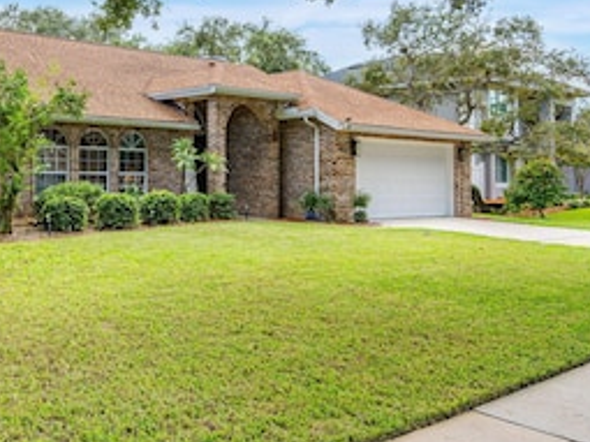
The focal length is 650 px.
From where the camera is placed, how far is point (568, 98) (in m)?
28.9

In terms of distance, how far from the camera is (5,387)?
4.56 m

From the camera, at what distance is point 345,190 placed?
63.2 ft

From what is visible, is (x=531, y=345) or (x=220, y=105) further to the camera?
(x=220, y=105)

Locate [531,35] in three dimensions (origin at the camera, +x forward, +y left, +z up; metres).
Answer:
(26.70, -8.45, 7.09)

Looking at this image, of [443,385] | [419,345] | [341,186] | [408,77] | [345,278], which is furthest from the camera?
[408,77]

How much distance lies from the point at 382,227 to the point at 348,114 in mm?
4006

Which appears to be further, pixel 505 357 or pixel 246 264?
pixel 246 264

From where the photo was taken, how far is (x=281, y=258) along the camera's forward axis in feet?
37.2

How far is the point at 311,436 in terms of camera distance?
4314 millimetres

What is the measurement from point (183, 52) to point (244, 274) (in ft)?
86.6

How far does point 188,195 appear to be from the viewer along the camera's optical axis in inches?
664

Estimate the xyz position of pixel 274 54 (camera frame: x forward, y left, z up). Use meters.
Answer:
(34.69, 1.32, 8.96)

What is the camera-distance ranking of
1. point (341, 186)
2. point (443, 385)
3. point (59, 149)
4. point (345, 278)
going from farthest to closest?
point (341, 186) → point (59, 149) → point (345, 278) → point (443, 385)

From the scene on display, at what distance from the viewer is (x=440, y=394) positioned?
5335 millimetres

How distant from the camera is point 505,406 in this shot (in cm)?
538

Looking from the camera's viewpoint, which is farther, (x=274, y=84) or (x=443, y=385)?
(x=274, y=84)

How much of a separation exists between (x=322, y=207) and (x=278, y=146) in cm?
242

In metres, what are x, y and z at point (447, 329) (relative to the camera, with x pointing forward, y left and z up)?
(7.24, -1.43, -1.07)

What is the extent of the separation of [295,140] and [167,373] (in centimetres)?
1494

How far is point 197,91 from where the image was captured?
1732 cm

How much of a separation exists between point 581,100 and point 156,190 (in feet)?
70.8

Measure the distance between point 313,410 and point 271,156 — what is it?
50.1ft
